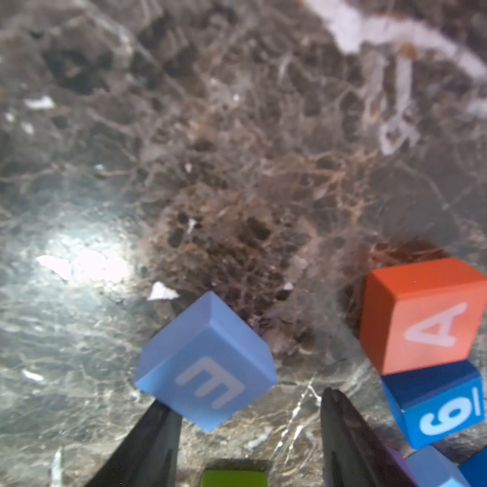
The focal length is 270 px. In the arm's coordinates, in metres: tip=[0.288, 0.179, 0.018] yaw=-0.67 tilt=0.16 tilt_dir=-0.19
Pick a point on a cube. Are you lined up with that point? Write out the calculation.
Cube: pixel (435, 396)
Going straight down, the gripper lands at: (248, 386)
Error right in the picture: about 0.064 m
Error up in the picture: about 0.003 m
Picture right, in the arm's axes = (cos(yaw), sin(yaw)) = (cos(-0.67), sin(-0.67)) = (0.784, -0.621)
Picture up, in the arm's axes = (-sin(yaw), cos(yaw)) = (0.621, 0.784)
Move = error right * picture right + error up * picture up = 0.064 * (0.784, -0.621) + 0.003 * (0.621, 0.784) = (0.052, -0.037) m
Target = tip + move = (0.288, 0.179) + (0.052, -0.037) = (0.340, 0.142) m
Length of the move = sqrt(0.052^2 + (-0.037)^2) = 0.064 m
Lined up (within 0.02 m)? 0.064 >= 0.02, so no
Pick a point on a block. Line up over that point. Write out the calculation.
Block: pixel (205, 367)
Going straight down, the gripper lands at: (248, 386)
Error right in the picture: about -0.014 m
Error up in the picture: about 0.027 m
Picture right, in the arm's axes = (cos(yaw), sin(yaw)) = (cos(-0.67), sin(-0.67)) = (0.784, -0.621)
Picture up, in the arm's axes = (-sin(yaw), cos(yaw)) = (0.621, 0.784)
Move = error right * picture right + error up * picture up = -0.014 * (0.784, -0.621) + 0.027 * (0.621, 0.784) = (0.006, 0.030) m
Target = tip + move = (0.288, 0.179) + (0.006, 0.030) = (0.294, 0.209) m
Length of the move = sqrt(0.006^2 + 0.030^2) = 0.031 m
Lined up before moving (within 0.02 m)? 0.031 >= 0.02, so no
